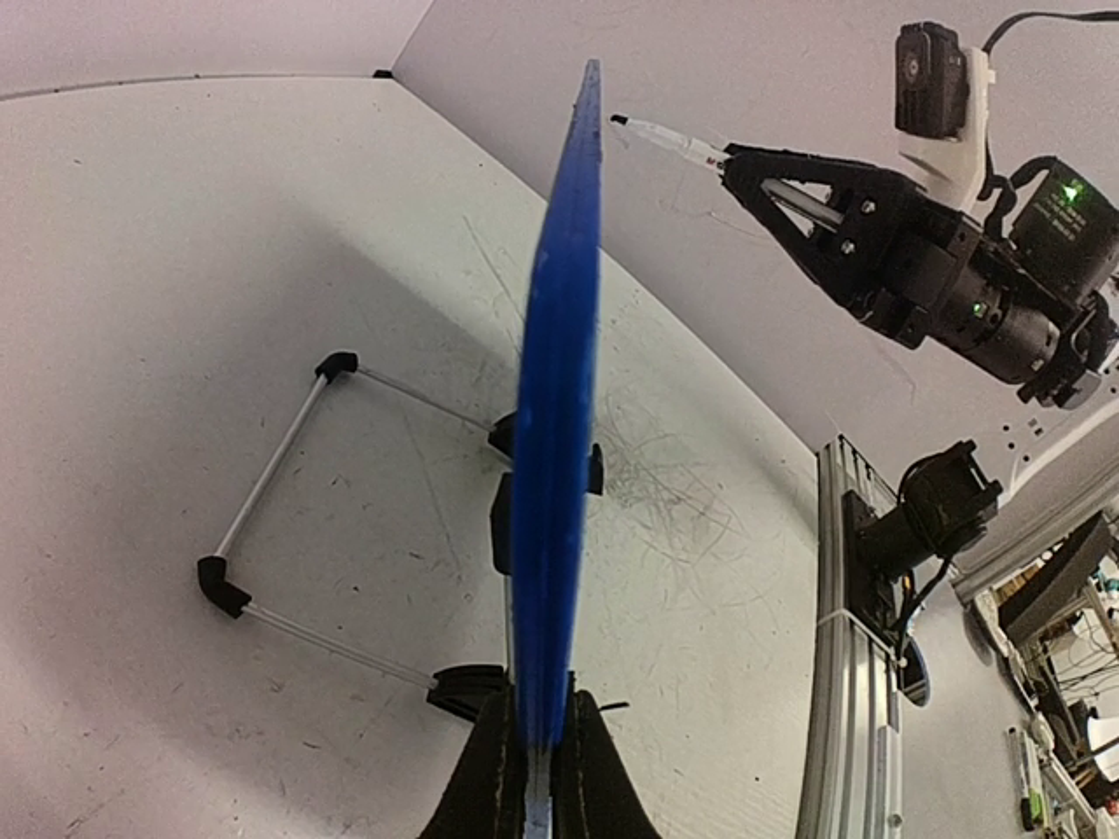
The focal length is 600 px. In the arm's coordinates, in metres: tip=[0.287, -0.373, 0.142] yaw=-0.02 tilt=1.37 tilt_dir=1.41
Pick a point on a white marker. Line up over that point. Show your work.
White marker: pixel (693, 149)
Going straight down, the gripper lands at: (327, 810)
Offset right in the picture ≈ 0.033 m
Offset up in the picture ≈ 0.214 m
Picture right, in the arm's axes = (cos(yaw), sin(yaw)) = (cos(-0.02), sin(-0.02)) = (1.000, -0.020)
Picture up, in the arm's axes = (-sin(yaw), cos(yaw)) = (0.020, 1.000)
Move = offset right × picture right + offset up × picture up = 0.033 × (1.000, -0.020) + 0.214 × (0.020, 1.000) = (0.037, 0.213) m
New position = tip + move = (0.287, -0.373) + (0.037, 0.213) = (0.324, -0.160) m
Length of the move = √(0.037² + 0.213²) = 0.216 m
Lined up before the move (within 0.02 m)? 0.216 ≥ 0.02, so no
